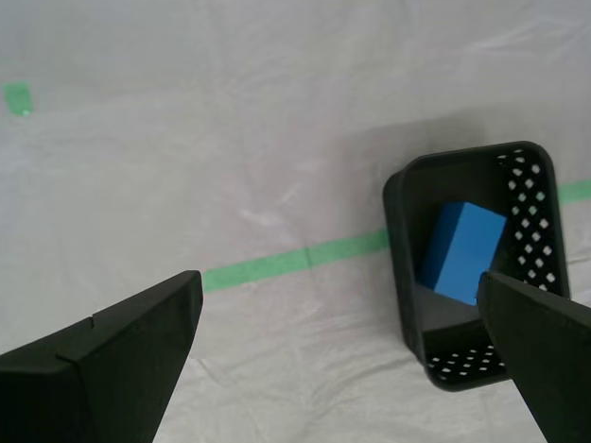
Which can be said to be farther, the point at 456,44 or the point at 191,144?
the point at 456,44

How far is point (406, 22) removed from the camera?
341 mm

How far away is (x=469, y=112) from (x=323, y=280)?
212 mm

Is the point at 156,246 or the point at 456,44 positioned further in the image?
the point at 456,44

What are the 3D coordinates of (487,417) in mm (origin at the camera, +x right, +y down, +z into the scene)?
(193, 197, 362)

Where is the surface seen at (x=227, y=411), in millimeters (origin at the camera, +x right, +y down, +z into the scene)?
(-62, 173, 336)

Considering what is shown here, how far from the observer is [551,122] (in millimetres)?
362

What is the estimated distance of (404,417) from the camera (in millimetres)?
352

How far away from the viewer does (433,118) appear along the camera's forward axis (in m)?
0.348

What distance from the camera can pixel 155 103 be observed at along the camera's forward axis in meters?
0.321

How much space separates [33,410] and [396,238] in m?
0.291

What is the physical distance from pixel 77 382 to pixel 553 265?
0.360 m

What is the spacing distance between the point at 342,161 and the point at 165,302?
0.902 feet

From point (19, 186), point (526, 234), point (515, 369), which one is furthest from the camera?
point (526, 234)

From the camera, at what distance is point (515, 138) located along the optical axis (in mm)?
358

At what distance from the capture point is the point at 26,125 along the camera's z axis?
31.3cm

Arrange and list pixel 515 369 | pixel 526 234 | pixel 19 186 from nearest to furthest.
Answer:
1. pixel 515 369
2. pixel 19 186
3. pixel 526 234

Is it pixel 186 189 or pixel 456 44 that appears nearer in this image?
pixel 186 189

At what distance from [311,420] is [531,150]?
0.308 metres

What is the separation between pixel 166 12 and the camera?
320mm

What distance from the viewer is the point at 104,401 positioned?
0.065 meters

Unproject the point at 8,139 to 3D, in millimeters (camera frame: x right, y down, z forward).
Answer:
(-238, -68, 312)

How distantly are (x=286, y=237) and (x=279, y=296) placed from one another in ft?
0.176
